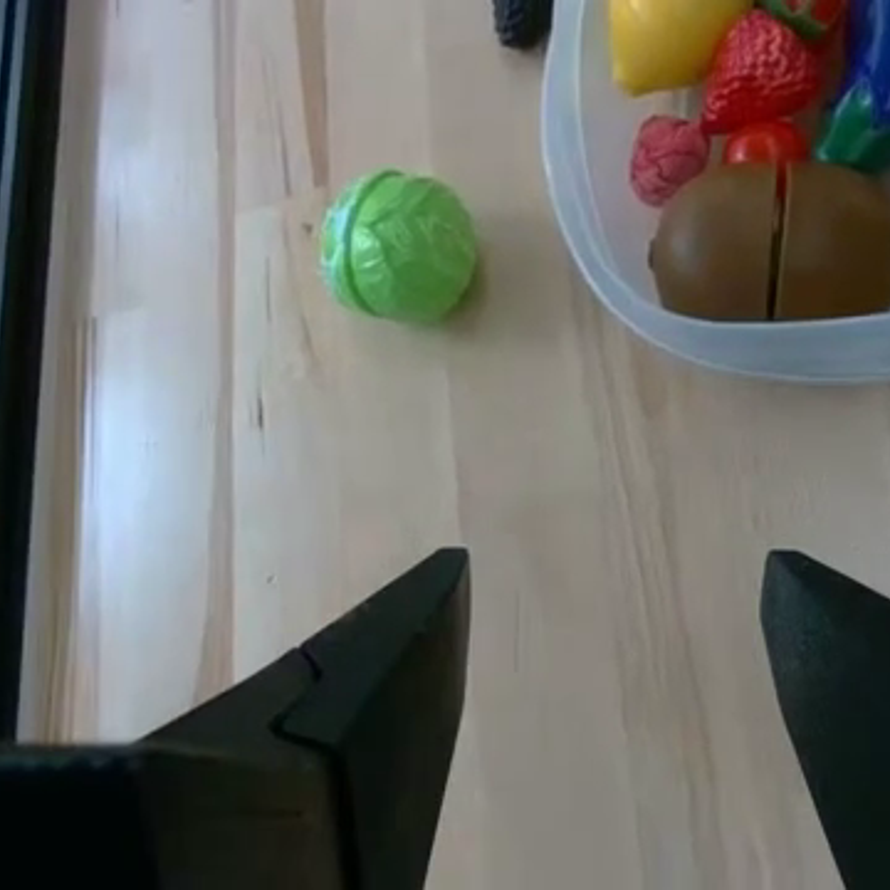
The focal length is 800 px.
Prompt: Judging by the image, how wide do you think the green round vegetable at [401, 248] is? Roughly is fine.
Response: Approximately 5 centimeters.

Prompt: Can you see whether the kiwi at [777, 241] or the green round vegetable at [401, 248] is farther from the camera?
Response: The green round vegetable sits farther back.

